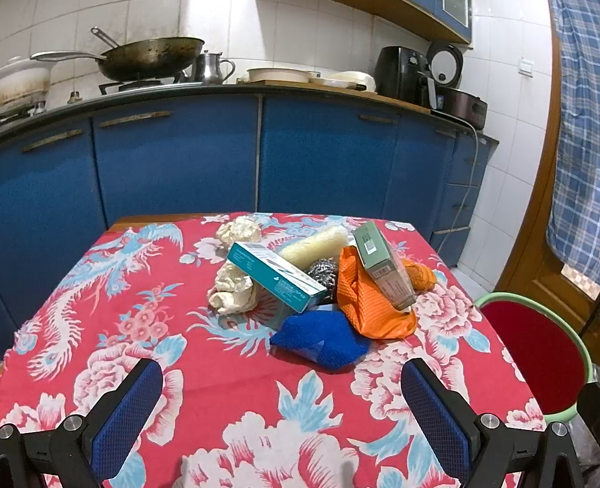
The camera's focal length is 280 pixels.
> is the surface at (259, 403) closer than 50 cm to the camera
Yes.
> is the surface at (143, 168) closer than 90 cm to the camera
Yes.
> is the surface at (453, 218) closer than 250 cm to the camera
Yes.
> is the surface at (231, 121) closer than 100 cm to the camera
Yes.
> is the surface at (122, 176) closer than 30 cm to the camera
No.
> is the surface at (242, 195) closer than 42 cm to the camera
No.
